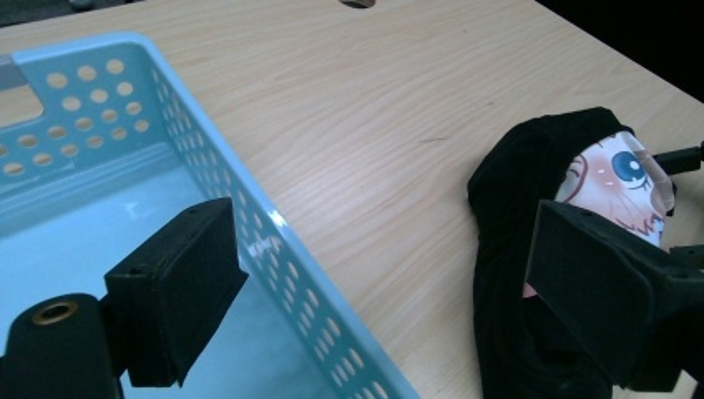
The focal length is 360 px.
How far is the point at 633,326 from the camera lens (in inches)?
2.54

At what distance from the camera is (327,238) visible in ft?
0.82

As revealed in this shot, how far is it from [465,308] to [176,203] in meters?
0.21

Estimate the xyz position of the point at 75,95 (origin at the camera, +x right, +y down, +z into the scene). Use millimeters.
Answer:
(-165, -62, 213)

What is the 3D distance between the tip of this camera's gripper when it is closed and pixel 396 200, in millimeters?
166

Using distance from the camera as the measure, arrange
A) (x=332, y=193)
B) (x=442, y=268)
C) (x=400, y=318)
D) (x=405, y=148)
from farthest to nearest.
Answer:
1. (x=405, y=148)
2. (x=332, y=193)
3. (x=442, y=268)
4. (x=400, y=318)

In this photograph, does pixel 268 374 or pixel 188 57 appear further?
pixel 188 57

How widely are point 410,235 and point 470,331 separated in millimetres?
75

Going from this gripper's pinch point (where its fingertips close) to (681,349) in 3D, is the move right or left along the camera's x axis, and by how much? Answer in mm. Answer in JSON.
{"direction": "right", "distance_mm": 47}

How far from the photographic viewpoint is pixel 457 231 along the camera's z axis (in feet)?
0.89

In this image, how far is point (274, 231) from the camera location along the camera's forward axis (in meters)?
0.16

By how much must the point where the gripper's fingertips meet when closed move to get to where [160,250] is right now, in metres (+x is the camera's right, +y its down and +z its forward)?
(-0.047, 0.002, -0.043)

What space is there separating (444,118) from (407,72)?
0.07m

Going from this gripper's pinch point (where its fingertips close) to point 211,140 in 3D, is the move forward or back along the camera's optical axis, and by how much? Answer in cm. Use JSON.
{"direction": "forward", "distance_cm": 6.4}

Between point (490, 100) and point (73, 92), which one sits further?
point (490, 100)

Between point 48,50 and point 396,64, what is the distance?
0.940 ft

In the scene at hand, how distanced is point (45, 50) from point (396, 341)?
0.26 m

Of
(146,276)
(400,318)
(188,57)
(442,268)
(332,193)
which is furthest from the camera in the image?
(188,57)

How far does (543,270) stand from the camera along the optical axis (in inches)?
3.57

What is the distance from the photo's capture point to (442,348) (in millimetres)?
220

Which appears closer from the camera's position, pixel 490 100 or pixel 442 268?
pixel 442 268

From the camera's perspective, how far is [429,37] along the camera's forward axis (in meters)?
0.42

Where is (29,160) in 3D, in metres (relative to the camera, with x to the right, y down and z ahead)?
(-0.200, -0.024, 0.221)

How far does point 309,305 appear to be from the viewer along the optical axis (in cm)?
16.4

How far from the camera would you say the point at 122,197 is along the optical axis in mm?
243

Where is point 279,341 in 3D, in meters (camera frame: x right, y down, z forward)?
(-0.042, 0.081, 0.206)

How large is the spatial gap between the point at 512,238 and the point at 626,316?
159 millimetres
